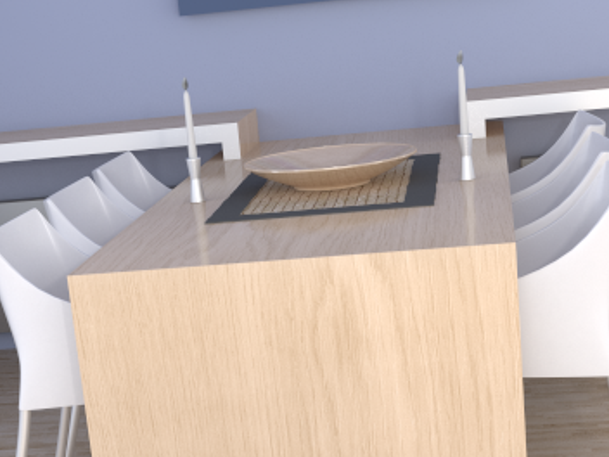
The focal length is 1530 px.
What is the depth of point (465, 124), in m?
4.16
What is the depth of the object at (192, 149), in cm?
432.1
